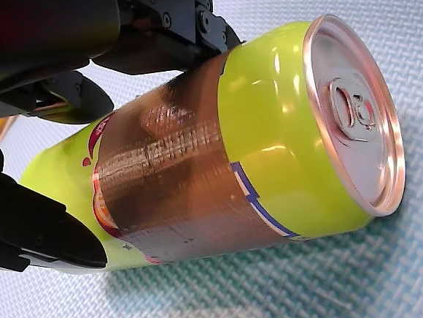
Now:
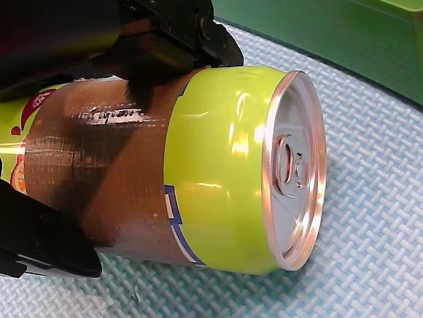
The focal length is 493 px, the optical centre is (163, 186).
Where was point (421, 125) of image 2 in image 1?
out of view
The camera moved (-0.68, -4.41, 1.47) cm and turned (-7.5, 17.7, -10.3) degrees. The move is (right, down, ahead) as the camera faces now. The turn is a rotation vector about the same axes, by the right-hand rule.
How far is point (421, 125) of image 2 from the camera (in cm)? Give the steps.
Same point in image 1: out of view, so can't triangulate
Estimated depth ≈ 14.0 cm
